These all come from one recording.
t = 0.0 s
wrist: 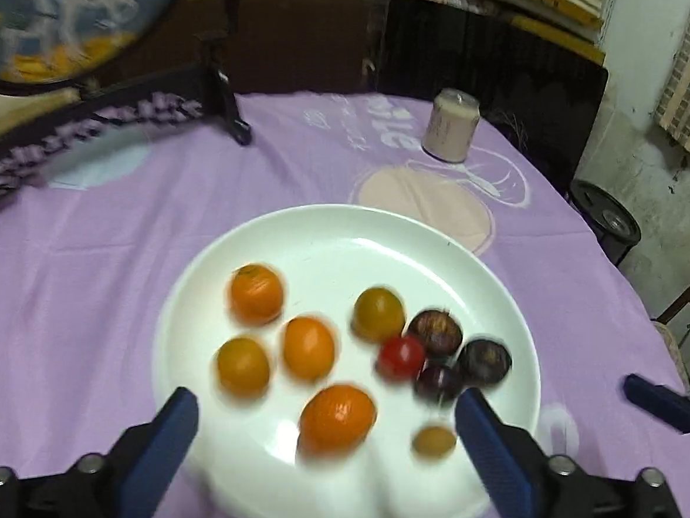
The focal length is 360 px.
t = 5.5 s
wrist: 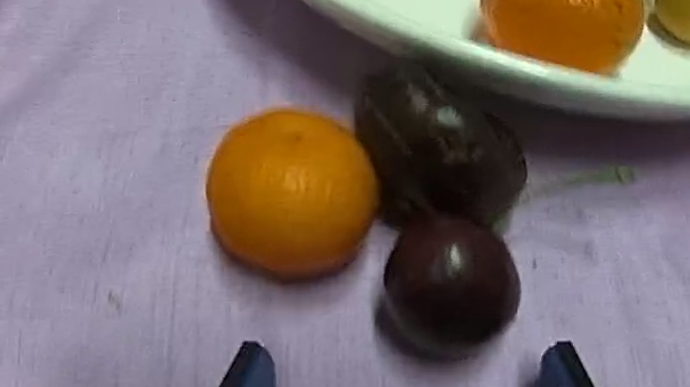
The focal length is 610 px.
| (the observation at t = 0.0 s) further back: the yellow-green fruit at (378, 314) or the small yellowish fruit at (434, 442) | yellow-green fruit |
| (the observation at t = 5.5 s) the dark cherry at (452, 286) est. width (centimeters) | 2.8 |
